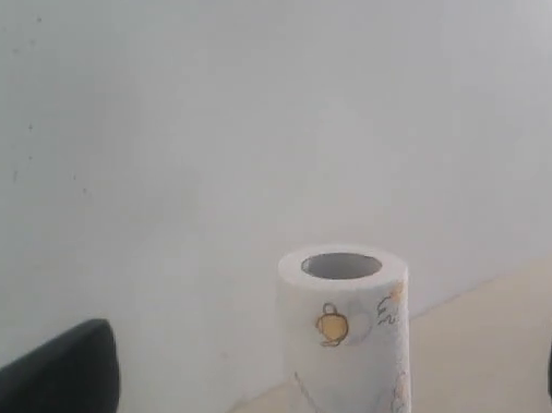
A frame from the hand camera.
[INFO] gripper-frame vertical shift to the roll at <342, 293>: down 6 centimeters
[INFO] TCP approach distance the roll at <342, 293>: 16 centimeters
